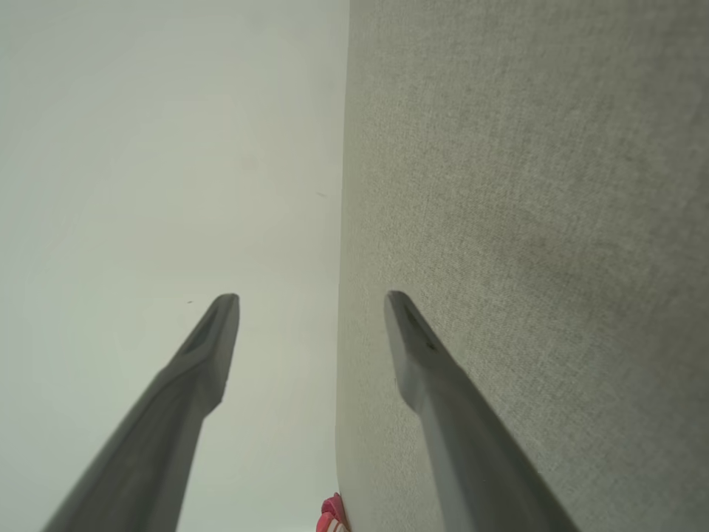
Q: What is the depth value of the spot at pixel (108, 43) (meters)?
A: 0.440
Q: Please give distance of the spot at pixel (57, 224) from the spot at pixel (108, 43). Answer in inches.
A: 10.1
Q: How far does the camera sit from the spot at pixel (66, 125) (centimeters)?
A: 45.5
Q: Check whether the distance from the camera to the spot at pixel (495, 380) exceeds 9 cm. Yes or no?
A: Yes.
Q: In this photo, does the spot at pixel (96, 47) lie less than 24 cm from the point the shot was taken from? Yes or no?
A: No.
